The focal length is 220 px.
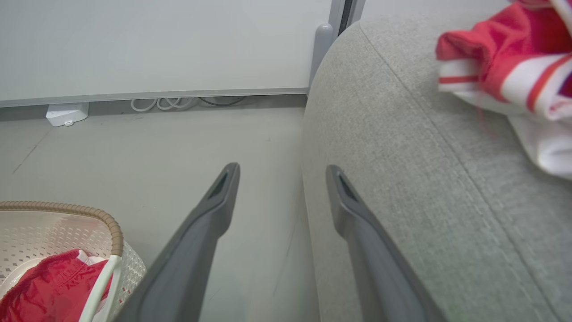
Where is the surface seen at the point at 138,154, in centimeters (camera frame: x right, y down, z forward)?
(-35.4, -1.2, 52.8)

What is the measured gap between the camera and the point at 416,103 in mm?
136

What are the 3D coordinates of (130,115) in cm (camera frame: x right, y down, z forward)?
(-44.2, -12.7, 62.2)

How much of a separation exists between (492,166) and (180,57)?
1.911 feet

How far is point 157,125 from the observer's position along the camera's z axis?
599 mm

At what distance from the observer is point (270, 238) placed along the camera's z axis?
0.411 meters

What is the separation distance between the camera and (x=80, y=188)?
45.8 cm

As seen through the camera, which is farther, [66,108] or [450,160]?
[66,108]

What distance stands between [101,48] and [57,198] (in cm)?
33.7

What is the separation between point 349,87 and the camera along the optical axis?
0.197 metres

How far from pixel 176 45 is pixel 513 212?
0.590m

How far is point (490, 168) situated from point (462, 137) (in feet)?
0.069

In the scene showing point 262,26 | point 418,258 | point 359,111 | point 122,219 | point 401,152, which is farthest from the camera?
point 262,26

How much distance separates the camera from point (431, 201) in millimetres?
105

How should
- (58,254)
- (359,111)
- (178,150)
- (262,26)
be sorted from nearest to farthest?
(359,111), (58,254), (262,26), (178,150)

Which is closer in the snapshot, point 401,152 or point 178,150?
point 401,152

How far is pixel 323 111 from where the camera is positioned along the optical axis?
24.2cm

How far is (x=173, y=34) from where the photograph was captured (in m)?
0.464

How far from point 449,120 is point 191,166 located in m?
0.501

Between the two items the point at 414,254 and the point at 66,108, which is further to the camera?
the point at 66,108

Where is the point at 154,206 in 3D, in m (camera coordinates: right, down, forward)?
(-0.263, 0.096, 0.441)

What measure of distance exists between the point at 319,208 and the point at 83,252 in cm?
38.6

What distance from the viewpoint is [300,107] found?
0.683m
